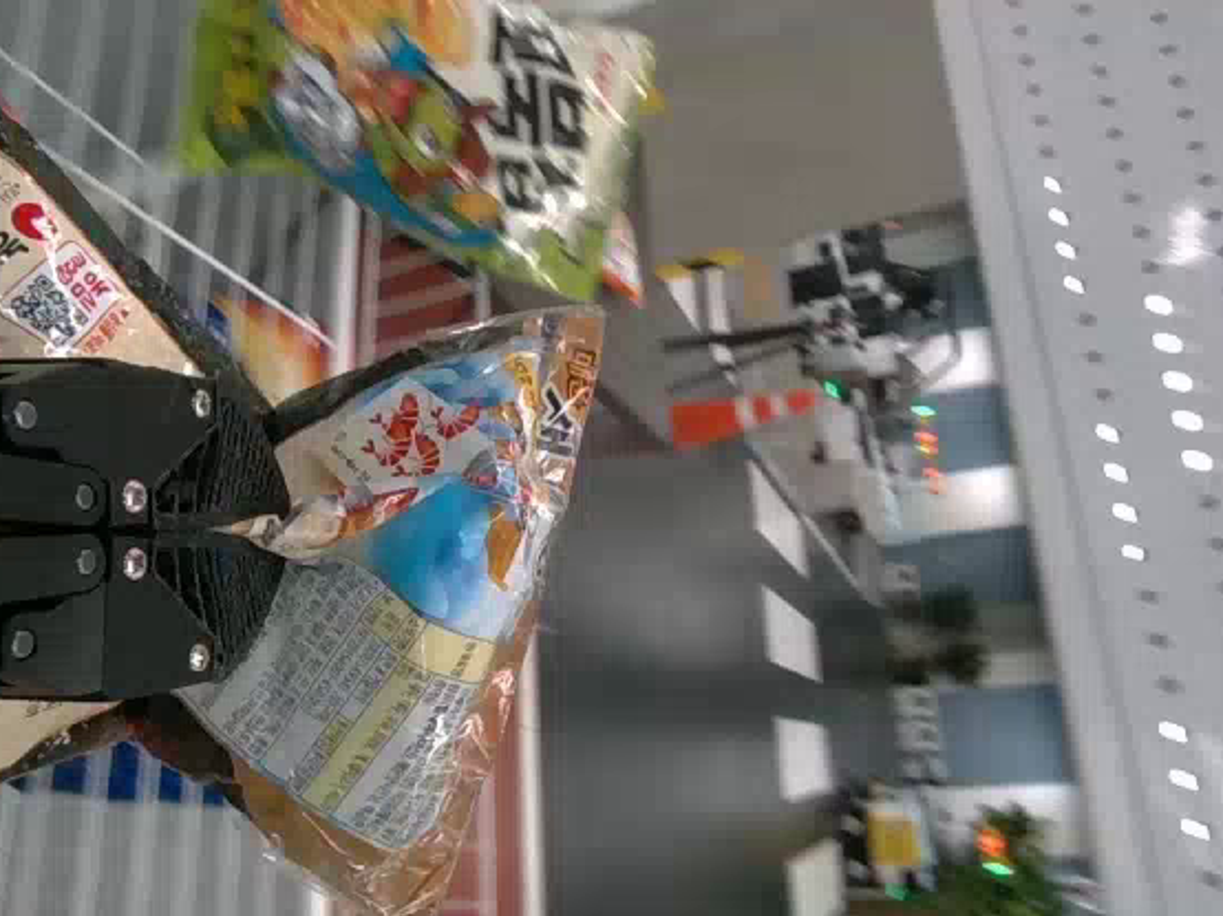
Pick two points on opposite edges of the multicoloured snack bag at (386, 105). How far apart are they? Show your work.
Real span ≈ 22.1 cm
Opposite edges: (197, 53), (622, 171)
Span in the image = √((622 - 197)² + (171 - 53)²) = 441 px
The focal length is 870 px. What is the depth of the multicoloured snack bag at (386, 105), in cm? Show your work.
Distance = focal length × real span / span in the image = 870 × 22.1 / 441 = 43.6 cm
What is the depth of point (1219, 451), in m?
0.314
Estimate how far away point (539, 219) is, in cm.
45.9
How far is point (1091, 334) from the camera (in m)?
0.340
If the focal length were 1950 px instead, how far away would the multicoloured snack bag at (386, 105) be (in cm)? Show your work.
Distance = focal length × real span / span in the image = 1950 × 22.1 / 441 = 97.7 cm
